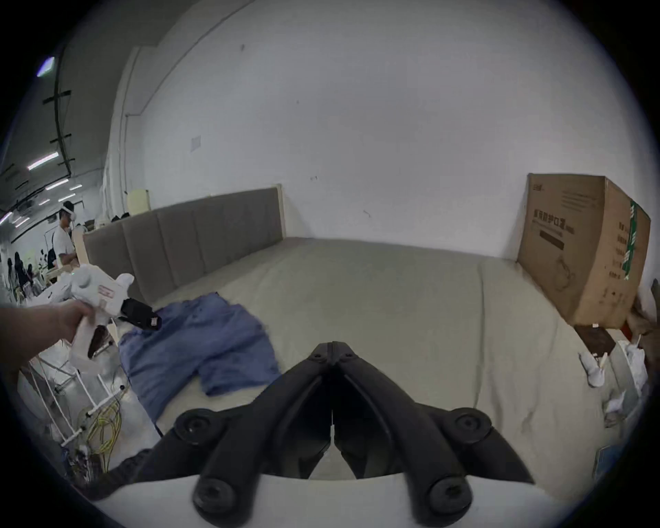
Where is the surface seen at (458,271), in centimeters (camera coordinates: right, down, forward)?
(53.5, 2.8, 70.0)

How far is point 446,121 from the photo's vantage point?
69.8 cm

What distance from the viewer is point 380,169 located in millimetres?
956

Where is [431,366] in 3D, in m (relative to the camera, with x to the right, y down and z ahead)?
(0.202, 0.204, 0.321)

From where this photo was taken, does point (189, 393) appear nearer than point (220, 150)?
Yes

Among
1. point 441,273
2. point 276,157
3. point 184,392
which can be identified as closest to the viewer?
point 184,392

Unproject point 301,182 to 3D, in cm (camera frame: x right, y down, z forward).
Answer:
(-18.4, -52.5, 117.8)

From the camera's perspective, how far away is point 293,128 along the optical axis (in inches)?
41.19

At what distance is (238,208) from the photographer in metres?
0.94

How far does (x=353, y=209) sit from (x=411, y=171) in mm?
398

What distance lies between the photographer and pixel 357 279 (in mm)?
693

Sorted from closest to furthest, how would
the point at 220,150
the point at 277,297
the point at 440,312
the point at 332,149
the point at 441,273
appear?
1. the point at 440,312
2. the point at 277,297
3. the point at 441,273
4. the point at 332,149
5. the point at 220,150

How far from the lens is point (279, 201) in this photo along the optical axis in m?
1.24

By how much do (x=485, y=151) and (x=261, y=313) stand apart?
122.0cm

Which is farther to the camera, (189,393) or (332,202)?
(332,202)

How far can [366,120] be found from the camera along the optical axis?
0.87 m

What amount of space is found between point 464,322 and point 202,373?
25.17 inches

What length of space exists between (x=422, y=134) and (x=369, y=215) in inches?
21.55

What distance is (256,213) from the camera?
1.07 m

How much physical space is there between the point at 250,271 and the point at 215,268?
0.712 ft

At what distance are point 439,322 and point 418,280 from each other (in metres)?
0.24

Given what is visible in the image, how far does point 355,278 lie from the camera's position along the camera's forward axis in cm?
70.0

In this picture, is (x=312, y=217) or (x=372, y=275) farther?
(x=312, y=217)
